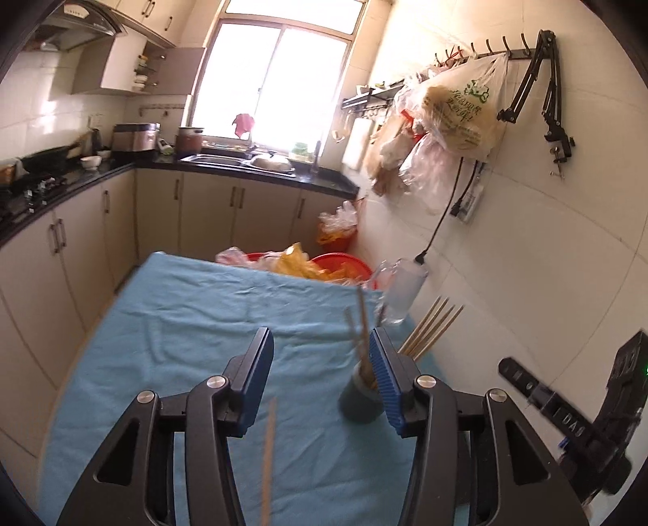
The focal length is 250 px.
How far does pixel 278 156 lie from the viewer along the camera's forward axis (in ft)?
5.138

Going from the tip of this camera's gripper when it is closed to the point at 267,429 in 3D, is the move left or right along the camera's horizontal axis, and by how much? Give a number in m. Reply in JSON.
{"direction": "left", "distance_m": 0.077}

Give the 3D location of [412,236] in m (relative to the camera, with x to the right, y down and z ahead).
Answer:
(0.337, -0.122, 0.883)

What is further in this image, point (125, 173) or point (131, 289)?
point (125, 173)

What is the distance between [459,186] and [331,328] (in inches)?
21.96

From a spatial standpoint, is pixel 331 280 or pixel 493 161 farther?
pixel 331 280

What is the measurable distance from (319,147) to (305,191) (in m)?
0.565

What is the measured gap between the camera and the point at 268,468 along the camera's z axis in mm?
240

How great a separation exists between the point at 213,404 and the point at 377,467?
1.129 ft

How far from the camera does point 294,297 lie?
58.1 cm

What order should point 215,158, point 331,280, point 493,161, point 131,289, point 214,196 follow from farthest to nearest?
point 215,158 > point 214,196 > point 331,280 > point 493,161 > point 131,289

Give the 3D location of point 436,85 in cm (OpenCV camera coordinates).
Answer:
(28.2, -45.2, 43.9)

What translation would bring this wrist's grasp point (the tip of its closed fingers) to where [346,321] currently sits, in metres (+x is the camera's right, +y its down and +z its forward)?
(0.056, 0.084, 0.425)

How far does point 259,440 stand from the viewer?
274 mm

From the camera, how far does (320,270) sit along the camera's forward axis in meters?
1.036

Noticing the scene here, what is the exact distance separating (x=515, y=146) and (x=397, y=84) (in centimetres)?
66.8

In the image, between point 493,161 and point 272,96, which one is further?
point 272,96

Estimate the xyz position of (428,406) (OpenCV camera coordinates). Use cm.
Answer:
(3.4, 4.4, 6.6)

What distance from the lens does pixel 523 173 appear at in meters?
0.420

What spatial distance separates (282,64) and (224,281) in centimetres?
188.6

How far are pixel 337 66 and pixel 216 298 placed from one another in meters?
2.019

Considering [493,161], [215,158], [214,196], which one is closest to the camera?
[493,161]

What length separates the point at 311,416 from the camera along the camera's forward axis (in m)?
0.333

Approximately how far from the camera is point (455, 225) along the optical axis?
26.02 inches

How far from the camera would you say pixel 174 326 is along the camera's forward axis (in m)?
0.392

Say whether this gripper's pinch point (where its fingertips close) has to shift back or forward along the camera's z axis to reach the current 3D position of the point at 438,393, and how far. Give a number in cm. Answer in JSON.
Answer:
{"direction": "back", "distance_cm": 6.2}

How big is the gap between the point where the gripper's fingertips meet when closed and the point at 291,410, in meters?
0.274
